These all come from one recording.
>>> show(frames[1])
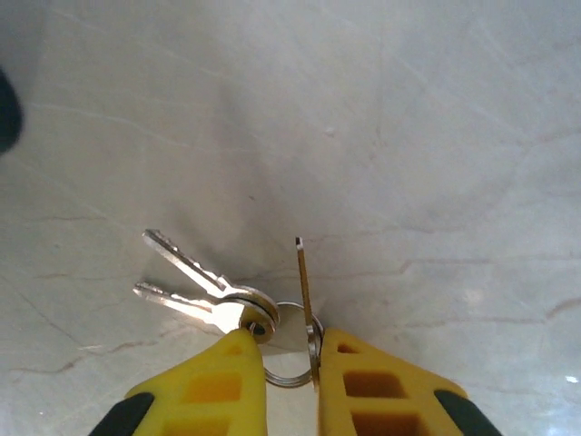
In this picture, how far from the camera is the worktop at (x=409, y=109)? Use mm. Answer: The camera is 74 millimetres from the worktop at (x=409, y=109).
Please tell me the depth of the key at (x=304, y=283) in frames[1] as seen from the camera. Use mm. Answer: Around 87 millimetres.
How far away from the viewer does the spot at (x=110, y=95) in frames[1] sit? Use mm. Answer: 83 millimetres, roughly.
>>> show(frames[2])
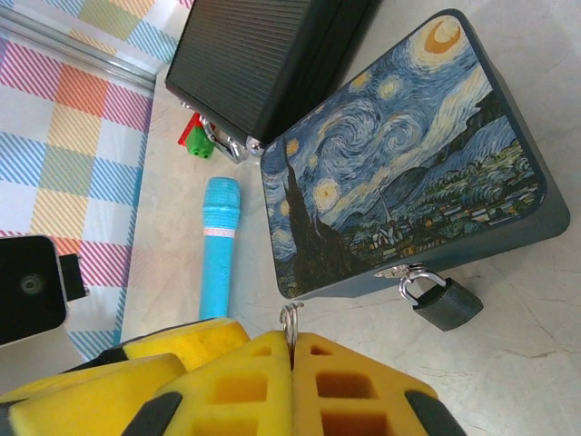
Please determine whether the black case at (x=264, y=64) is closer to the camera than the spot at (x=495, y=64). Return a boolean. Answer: false
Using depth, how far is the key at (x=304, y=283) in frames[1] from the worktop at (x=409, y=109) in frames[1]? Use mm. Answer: About 46 millimetres.
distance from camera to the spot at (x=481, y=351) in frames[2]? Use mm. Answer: Around 222 millimetres.
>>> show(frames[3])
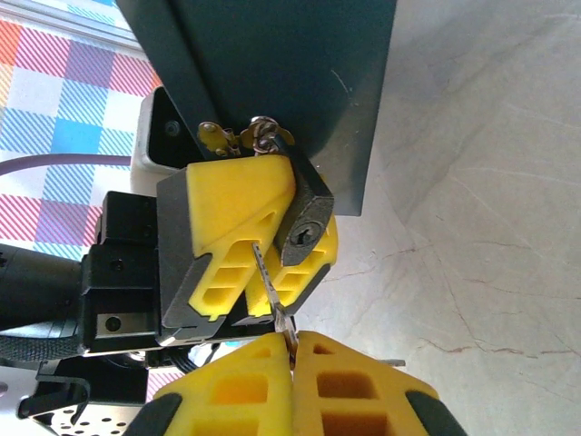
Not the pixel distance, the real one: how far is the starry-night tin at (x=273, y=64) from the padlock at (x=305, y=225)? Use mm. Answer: That's roughly 50 millimetres.
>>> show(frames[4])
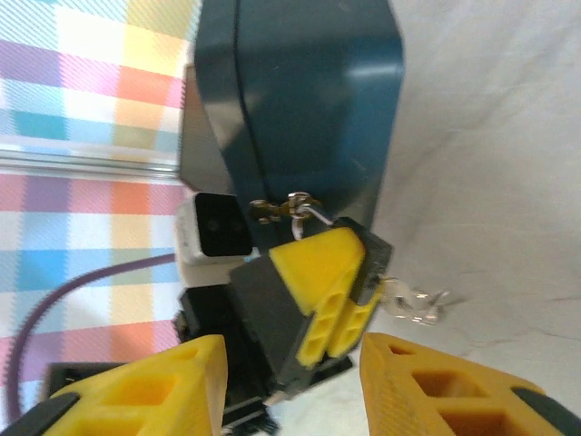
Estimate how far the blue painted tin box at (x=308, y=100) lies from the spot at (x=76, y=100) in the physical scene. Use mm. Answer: Approximately 691 millimetres.
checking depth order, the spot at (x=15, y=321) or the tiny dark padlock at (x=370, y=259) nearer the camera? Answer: I'd say the tiny dark padlock at (x=370, y=259).
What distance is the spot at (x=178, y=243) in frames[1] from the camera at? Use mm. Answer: I'd say 92 millimetres.
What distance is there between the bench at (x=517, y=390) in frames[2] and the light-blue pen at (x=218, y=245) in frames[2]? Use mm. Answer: It comes to 303 millimetres.
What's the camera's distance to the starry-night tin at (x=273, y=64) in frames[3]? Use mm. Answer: 108 millimetres from the camera.
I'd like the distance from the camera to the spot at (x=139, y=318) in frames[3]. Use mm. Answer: Estimated at 146 millimetres.
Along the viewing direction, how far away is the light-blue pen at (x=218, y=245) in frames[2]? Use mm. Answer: 410 millimetres.
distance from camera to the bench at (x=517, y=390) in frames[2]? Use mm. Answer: About 204 millimetres from the camera.
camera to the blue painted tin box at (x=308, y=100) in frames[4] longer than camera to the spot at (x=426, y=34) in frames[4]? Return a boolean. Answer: false
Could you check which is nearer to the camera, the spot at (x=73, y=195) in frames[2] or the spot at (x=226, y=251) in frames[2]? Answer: The closer one is the spot at (x=226, y=251) in frames[2].
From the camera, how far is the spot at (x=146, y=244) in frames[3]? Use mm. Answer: About 155 millimetres from the camera.
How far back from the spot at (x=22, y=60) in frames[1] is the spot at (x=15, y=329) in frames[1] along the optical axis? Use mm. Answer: Approximately 27 millimetres.
